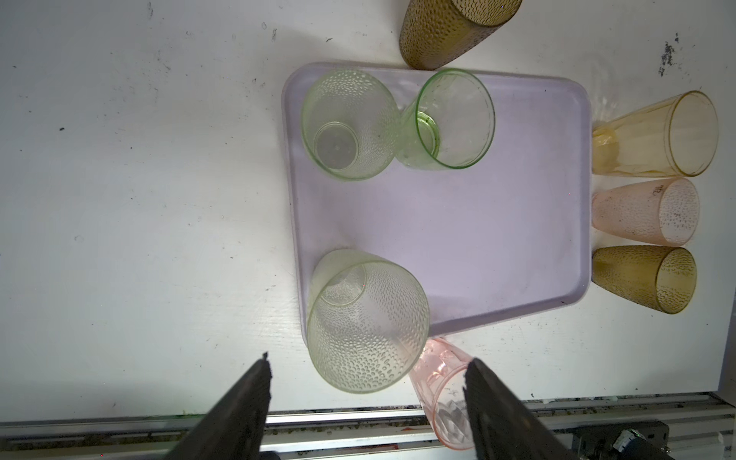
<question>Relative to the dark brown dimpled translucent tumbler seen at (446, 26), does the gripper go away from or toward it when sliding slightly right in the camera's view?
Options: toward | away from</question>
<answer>toward</answer>
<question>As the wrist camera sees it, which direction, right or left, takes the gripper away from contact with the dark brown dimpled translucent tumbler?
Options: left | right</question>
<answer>left</answer>
